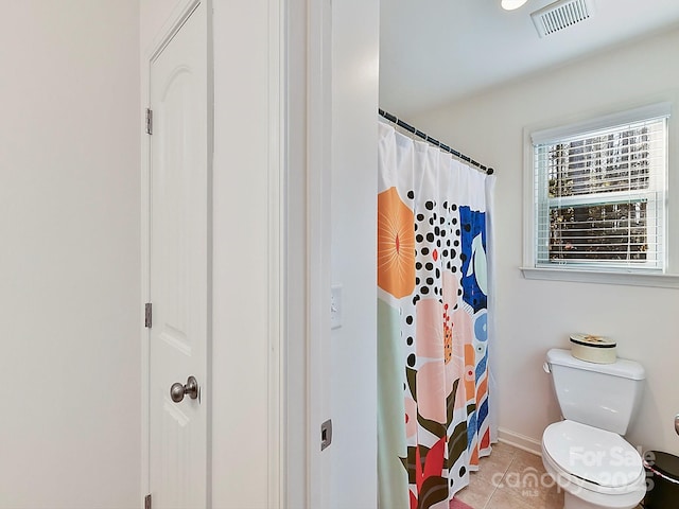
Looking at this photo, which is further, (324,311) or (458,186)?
(458,186)

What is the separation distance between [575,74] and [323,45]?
2047 millimetres

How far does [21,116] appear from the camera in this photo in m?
0.99

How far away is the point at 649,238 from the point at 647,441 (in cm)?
107

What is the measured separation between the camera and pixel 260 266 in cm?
60

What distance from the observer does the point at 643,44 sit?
175cm

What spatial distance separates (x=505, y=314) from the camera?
2227mm

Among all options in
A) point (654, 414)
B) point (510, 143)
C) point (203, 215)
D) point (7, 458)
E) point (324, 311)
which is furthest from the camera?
point (510, 143)

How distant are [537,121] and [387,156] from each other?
1401 mm

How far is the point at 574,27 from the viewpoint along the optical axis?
1.62 metres

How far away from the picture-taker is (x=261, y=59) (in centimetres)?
61

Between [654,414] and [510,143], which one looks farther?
[510,143]

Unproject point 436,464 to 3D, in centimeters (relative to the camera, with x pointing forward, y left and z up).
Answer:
(153, -45, -98)

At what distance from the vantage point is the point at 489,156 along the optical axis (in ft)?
7.47

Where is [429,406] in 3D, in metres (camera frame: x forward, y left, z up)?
(1.51, -0.41, -0.70)

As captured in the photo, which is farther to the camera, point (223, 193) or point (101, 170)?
point (101, 170)

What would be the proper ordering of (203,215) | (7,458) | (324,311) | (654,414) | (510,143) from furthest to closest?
(510,143), (654,414), (7,458), (203,215), (324,311)

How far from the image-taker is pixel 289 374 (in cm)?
57

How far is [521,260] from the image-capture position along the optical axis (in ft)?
7.07

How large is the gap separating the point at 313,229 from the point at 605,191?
206 cm

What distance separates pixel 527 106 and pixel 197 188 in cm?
217

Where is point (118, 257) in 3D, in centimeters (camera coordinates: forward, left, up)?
(117, 78, -1)

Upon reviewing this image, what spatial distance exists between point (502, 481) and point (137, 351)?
2.01 metres
